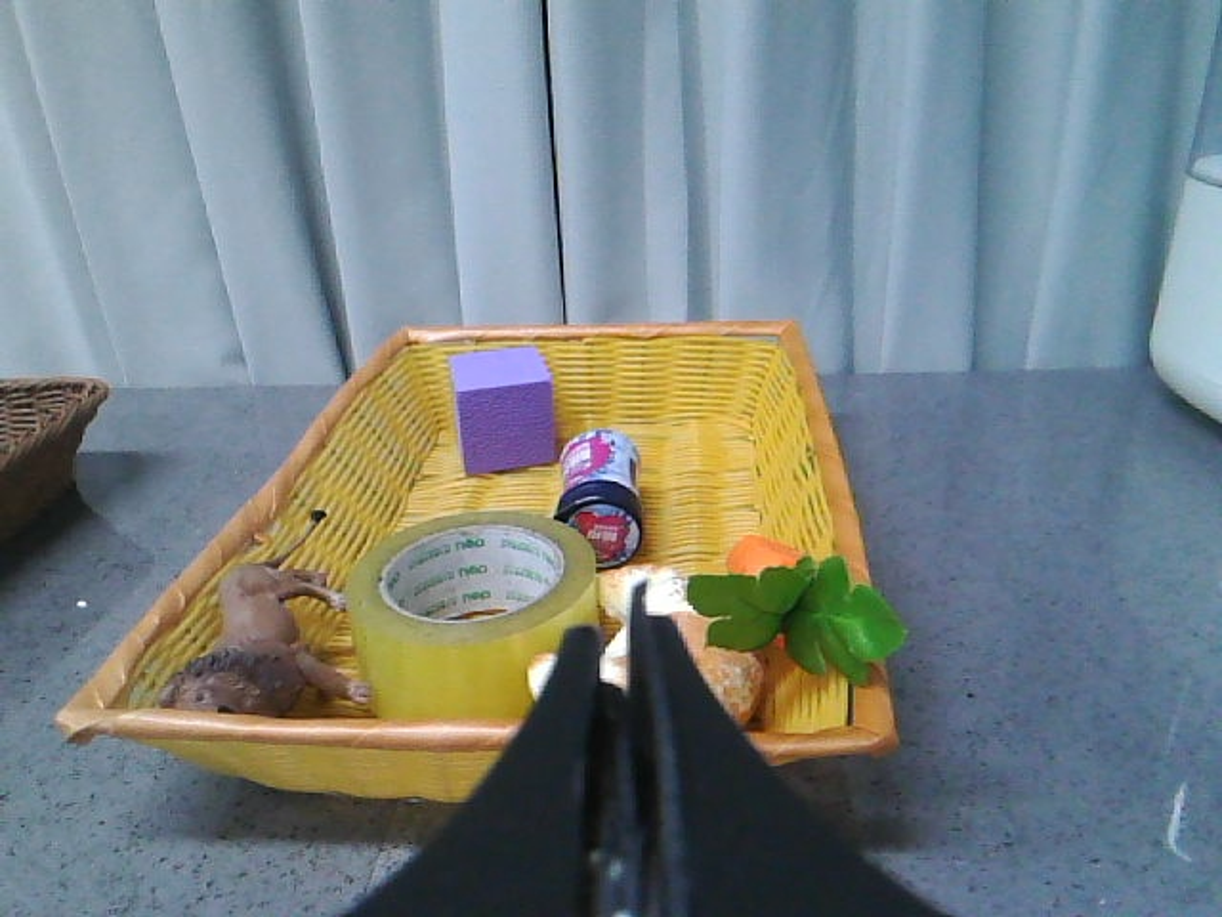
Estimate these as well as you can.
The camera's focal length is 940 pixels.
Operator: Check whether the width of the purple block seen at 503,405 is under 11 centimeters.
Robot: yes
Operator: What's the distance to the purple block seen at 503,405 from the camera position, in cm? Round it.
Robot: The camera is 58 centimeters from the purple block seen at 503,405.
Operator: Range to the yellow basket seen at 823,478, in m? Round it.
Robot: Approximately 0.46 meters.
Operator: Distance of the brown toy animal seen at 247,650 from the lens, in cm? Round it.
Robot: It's 38 centimeters away.
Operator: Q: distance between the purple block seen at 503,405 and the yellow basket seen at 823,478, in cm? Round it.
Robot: I'd say 21 centimeters.
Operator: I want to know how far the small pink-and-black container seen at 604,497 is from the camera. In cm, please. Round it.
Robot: Close to 49 centimeters.
